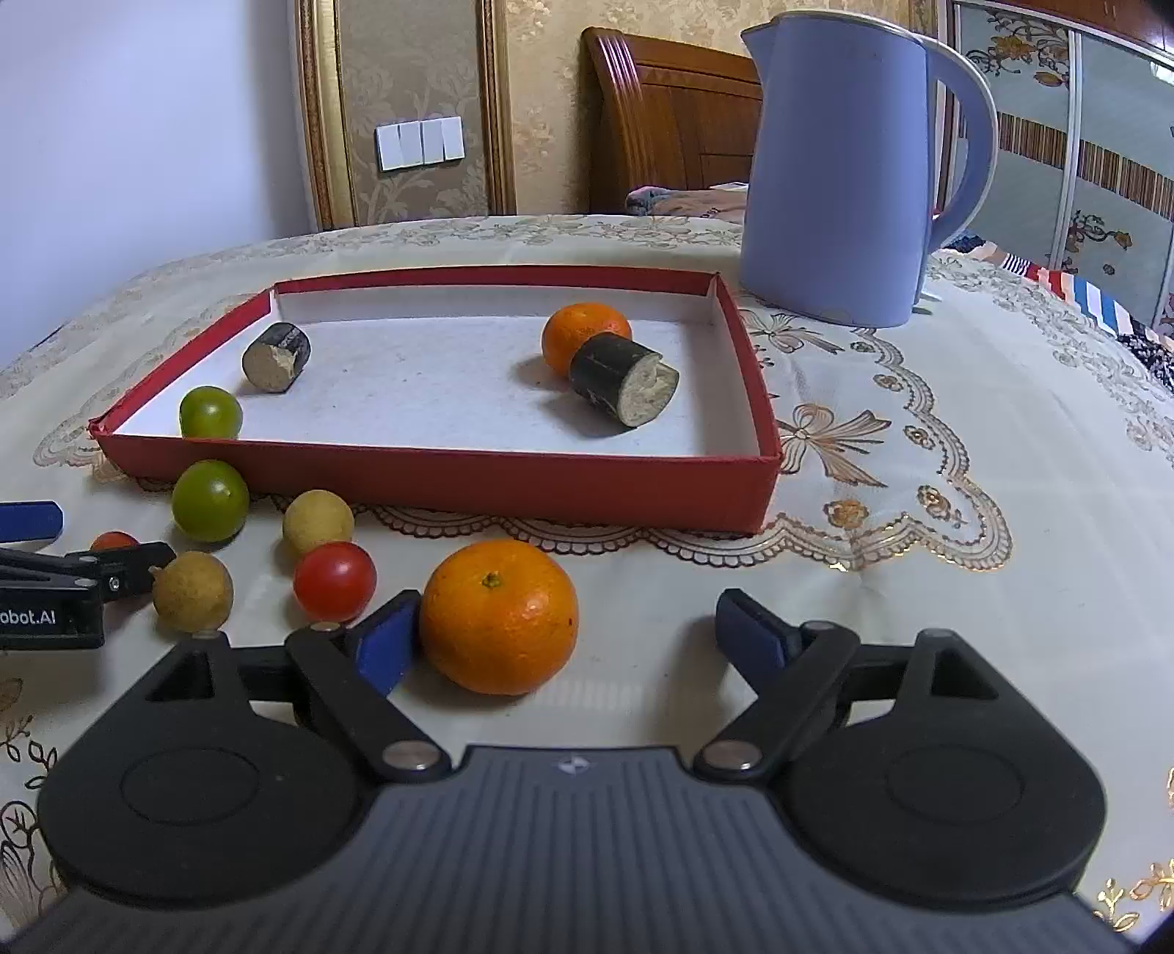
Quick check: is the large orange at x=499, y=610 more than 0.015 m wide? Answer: Yes
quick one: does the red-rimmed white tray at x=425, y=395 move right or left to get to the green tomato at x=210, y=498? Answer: Left
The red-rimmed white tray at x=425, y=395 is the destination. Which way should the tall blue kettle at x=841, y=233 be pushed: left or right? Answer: Left
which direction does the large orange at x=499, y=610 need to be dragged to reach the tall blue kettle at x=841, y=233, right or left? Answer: Right
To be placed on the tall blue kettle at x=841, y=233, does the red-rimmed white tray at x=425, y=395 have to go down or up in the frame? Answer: Up
